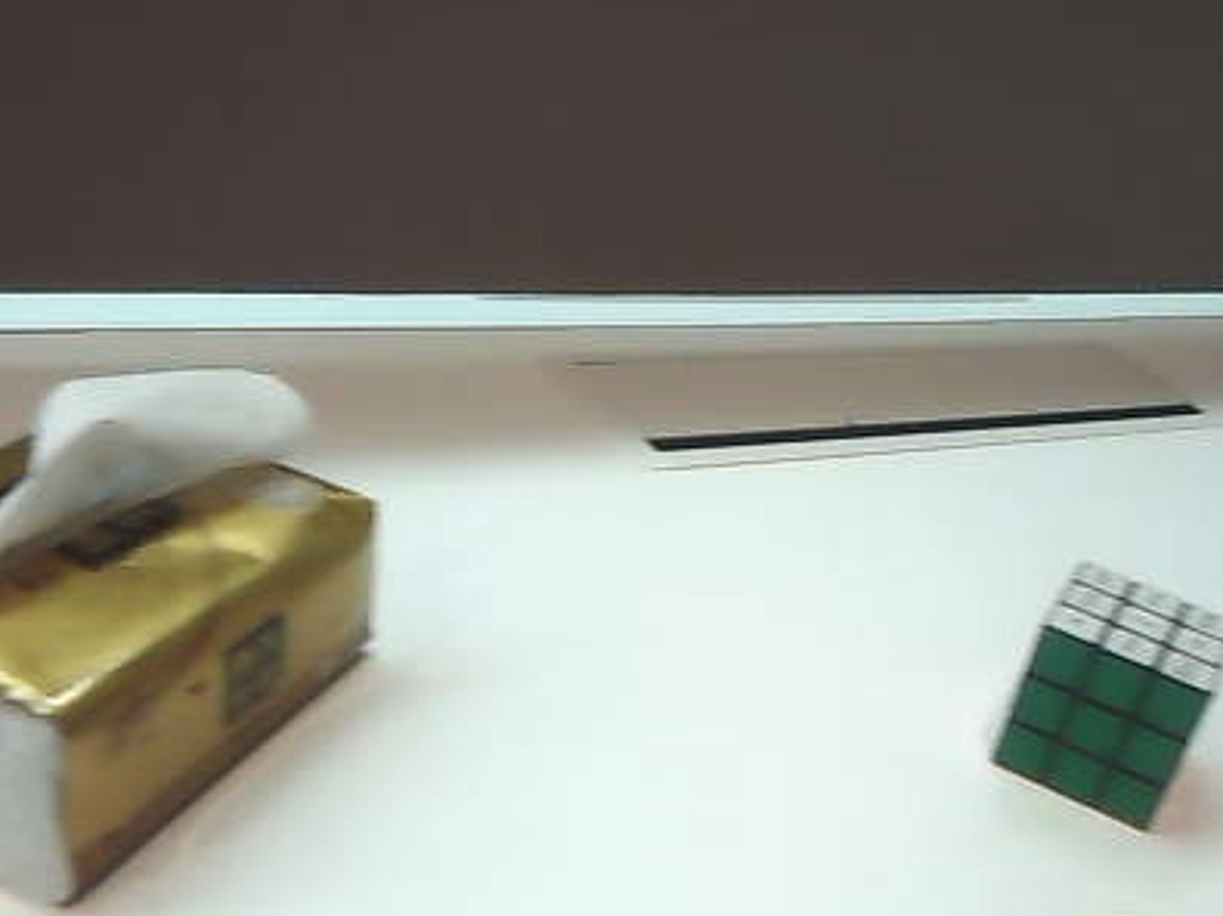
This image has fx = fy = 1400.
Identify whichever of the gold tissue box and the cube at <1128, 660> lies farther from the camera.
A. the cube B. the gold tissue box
A.
